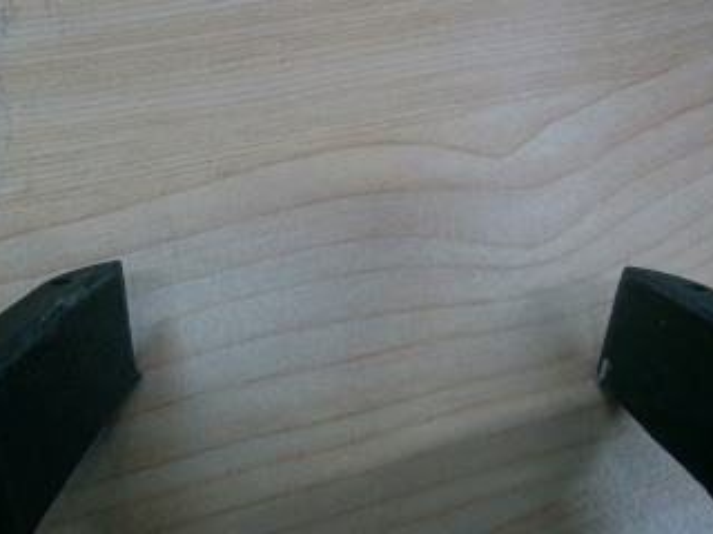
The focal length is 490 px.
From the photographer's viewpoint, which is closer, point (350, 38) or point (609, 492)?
point (609, 492)

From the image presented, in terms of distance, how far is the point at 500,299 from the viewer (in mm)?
106

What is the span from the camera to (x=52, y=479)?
6.2cm

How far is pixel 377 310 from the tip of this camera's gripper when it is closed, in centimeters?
1.2

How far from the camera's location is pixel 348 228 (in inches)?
4.34

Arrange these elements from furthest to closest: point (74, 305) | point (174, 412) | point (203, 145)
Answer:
1. point (203, 145)
2. point (174, 412)
3. point (74, 305)

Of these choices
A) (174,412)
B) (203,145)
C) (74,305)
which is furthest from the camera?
(203,145)

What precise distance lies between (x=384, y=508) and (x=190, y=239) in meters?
0.068

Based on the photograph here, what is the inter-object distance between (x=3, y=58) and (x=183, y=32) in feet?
0.162

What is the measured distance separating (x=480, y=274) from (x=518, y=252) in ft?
0.035

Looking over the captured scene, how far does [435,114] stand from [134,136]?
0.250 feet

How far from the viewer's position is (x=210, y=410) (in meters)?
0.091

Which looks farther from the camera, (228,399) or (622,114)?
(622,114)

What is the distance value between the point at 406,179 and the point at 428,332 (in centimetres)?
3.8

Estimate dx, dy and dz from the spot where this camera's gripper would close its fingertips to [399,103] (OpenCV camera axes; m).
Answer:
(0.010, -0.050, 0.013)

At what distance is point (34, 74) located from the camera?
0.403 feet

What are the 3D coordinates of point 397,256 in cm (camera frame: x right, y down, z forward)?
(0.9, -0.2, 10.8)

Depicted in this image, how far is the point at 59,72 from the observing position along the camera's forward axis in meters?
0.124

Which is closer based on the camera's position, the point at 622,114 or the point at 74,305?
the point at 74,305

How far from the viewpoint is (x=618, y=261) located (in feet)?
0.366

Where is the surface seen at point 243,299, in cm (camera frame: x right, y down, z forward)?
(-2.4, 0.7, 10.1)

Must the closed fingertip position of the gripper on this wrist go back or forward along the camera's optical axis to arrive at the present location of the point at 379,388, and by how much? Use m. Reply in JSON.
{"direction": "back", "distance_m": 0.018}

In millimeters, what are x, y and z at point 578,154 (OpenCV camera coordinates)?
(54, -28, 123)

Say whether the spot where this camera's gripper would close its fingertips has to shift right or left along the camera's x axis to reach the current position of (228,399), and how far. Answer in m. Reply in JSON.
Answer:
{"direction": "left", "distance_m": 0.026}

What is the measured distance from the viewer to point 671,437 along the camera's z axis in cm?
7.6

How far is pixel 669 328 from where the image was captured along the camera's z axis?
0.245 feet

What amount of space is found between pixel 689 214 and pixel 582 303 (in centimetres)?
3.8
